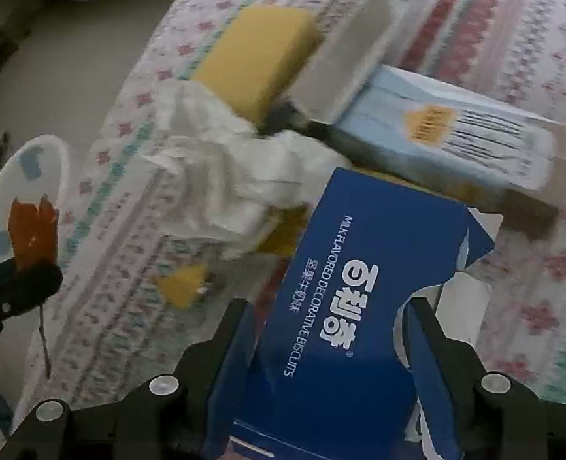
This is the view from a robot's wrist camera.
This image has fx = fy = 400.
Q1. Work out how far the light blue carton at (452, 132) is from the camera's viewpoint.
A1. 6.7 inches

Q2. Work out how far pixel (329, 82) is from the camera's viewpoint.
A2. 7.2 inches

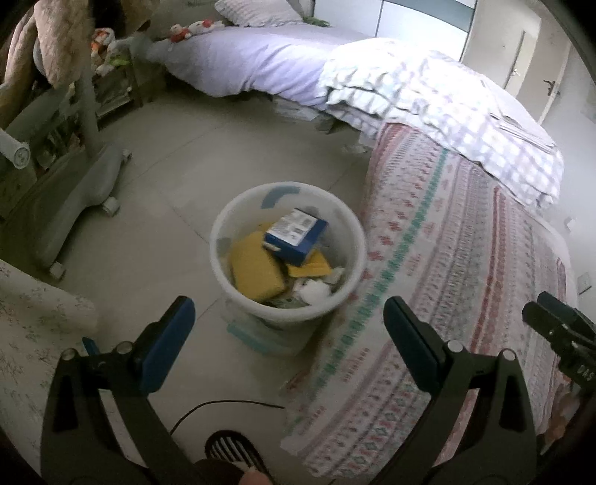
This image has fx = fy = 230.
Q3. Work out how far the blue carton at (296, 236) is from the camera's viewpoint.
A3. 11.3 inches

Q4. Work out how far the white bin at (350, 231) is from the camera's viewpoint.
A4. 11.2 inches

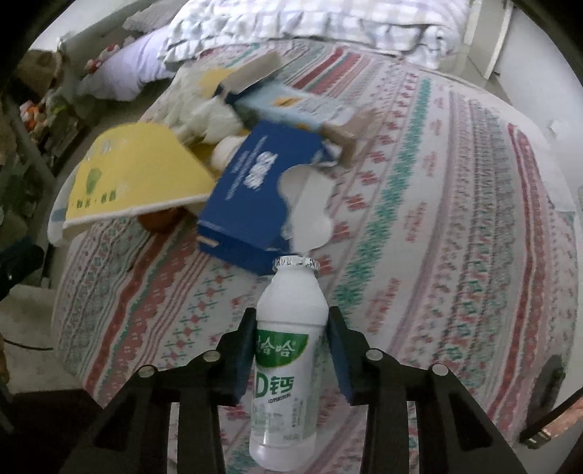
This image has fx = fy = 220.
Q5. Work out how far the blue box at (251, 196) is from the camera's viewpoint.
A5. 5.1 inches

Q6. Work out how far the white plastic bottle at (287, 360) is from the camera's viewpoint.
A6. 3.7 inches

